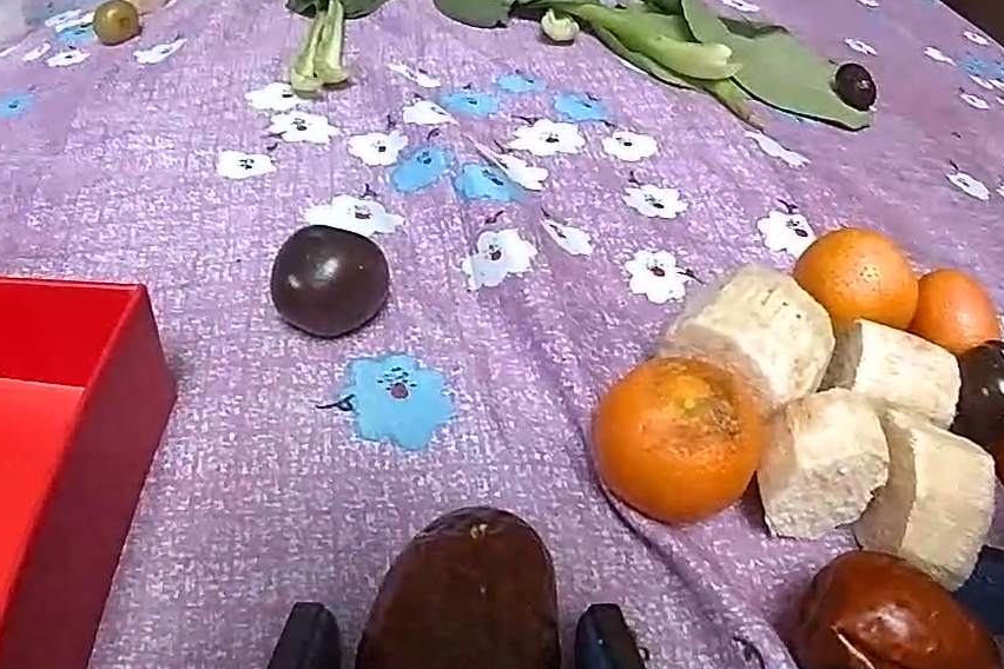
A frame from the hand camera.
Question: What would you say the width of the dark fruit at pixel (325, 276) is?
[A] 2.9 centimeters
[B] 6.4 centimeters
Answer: A

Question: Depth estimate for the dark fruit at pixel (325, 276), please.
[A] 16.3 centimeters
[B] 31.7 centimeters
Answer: A

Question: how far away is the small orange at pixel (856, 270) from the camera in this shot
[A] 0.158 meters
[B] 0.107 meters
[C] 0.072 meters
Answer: A

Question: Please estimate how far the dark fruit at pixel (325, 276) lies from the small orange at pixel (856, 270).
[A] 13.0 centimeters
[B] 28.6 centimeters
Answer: A

